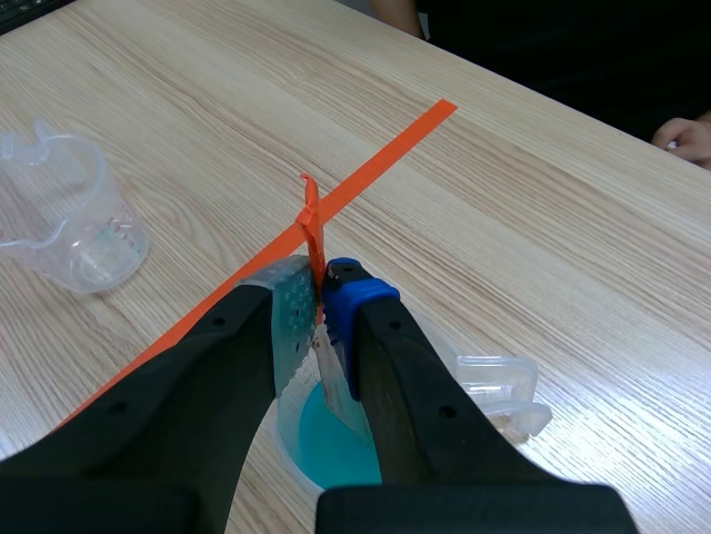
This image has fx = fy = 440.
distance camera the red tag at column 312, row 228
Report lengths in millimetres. 118 millimeters
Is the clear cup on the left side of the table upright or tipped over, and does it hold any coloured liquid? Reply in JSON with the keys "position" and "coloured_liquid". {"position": "upright", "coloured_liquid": false}
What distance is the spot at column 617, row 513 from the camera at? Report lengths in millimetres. 44 millimeters
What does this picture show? A black gripper holds a thin orange-topped piece over a clear container with blue-green contents on a wood-grain table, with another clear cup to the left, a strip of orange tape across the table, and a person partly visible behind.
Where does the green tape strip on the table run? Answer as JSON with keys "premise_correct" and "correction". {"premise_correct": false, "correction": "The tape strip on the table is orange, not green; it runs diagonally across the tabletop."}
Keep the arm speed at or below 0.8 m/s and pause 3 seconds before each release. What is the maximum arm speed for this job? 0.8 m/s
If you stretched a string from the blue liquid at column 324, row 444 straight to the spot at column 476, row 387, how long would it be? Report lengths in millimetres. 94 millimeters
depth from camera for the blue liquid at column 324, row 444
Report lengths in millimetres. 249 millimeters
